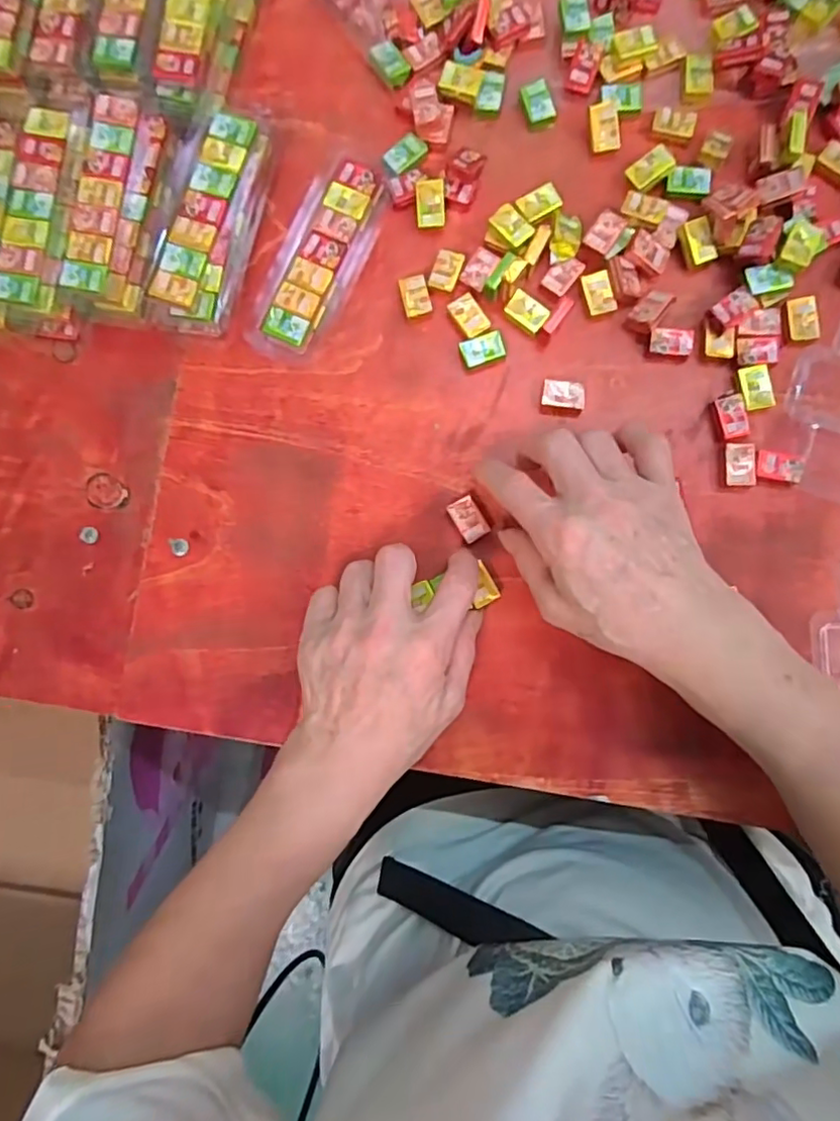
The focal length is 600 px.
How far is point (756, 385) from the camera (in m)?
0.352
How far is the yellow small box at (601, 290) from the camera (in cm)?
36.2
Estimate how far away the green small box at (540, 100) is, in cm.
37.8
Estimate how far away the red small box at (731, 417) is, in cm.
35.5
